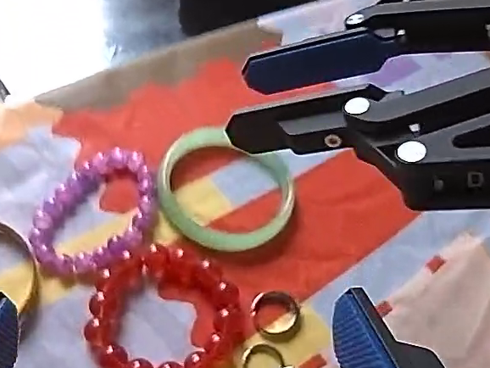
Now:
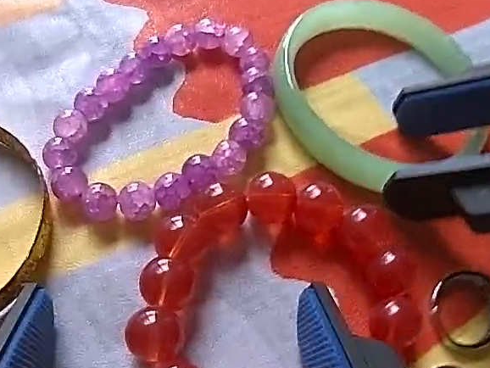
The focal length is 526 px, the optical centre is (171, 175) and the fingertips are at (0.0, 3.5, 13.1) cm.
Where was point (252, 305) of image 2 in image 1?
[148, 314]
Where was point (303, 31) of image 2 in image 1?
[177, 152]
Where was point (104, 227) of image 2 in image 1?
[67, 278]
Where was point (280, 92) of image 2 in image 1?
[161, 194]
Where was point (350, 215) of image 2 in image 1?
[201, 264]
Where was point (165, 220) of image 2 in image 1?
[100, 272]
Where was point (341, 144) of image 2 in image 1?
[196, 224]
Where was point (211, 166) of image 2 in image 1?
[123, 241]
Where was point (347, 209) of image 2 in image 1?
[199, 261]
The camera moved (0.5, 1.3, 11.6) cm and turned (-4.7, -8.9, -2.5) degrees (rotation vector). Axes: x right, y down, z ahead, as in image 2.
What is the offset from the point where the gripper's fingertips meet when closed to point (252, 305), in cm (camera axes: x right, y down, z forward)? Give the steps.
Same point in image 1: (148, 314)
Lens distortion: small
With the camera's turn undone = (148, 314) rotated by (4.7, 8.9, 2.5) degrees = (225, 270)
Disparity in y = 270 - 305 = -35 px
Pixels from centre = 270 - 175 = 95 px
Depth = (focal length × move down - pixels from centre × move ahead) / disparity = (526 × 1.3 - 95 × 11.6) / (-35) = (683.8 - 1102) / (-35) = -418.2 / (-35) = 11.9 cm
Right of the camera = (x - centre x) × depth / focal length = (252 - 171) × 11.9 / 526 = 1.8 cm
Down from the camera = (y - centre y) × depth / focal length = (305 - 175) × 11.9 / 526 = 2.9 cm
From the fingertips = (right, down, depth) - fingertips = (1.8, 2.9, 11.9) - (0.0, 3.5, 13.1) = (1.8, -0.6, -1.2) cm
Would the fingertips close on that exact spot? yes
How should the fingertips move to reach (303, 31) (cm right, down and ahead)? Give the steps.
Same point in image 1: (177, 152)
Lens distortion: too large to triangulate
Depth by eye ≈ 16.5 cm
Right of the camera ≈ 4.3 cm
Down from the camera ≈ -4.7 cm
From the fingertips = (right, down, depth) - fingertips = (4.3, -4.7, 16.5) - (0.0, 3.5, 13.1) = (4.3, -8.2, 3.4) cm
Would the fingertips close on that exact spot? no
